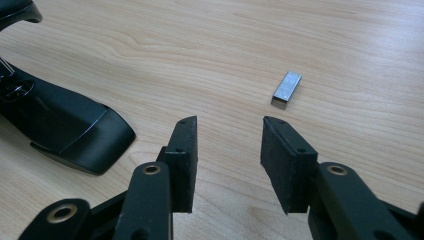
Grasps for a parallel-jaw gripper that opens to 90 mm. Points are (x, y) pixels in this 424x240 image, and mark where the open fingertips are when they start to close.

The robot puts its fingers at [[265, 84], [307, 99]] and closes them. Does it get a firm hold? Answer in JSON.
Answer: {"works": true}

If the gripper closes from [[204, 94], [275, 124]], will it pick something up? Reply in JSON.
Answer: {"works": false, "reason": "misses"}

